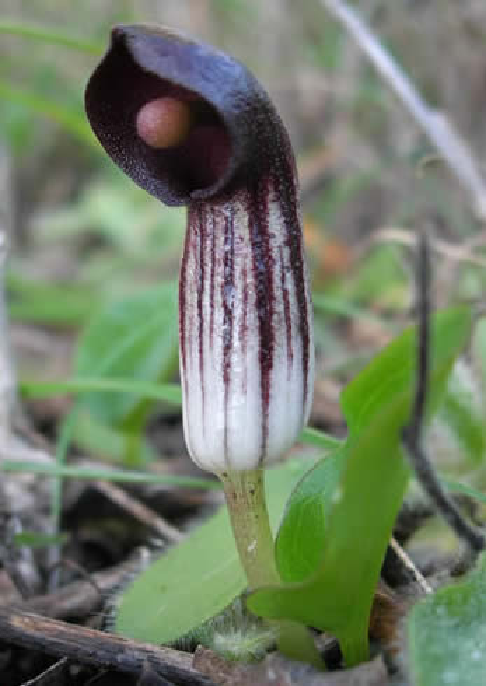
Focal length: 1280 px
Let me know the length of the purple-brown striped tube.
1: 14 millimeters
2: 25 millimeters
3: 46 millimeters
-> 3
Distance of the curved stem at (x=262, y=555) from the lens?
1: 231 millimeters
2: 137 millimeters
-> 2
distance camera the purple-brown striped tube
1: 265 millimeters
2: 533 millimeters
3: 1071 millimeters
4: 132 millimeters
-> 4
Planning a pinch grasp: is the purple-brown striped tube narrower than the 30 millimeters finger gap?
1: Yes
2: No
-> 1
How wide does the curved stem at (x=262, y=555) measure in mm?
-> 4 millimeters
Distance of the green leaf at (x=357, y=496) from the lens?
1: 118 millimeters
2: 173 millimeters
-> 1
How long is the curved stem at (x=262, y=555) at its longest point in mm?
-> 22 millimeters
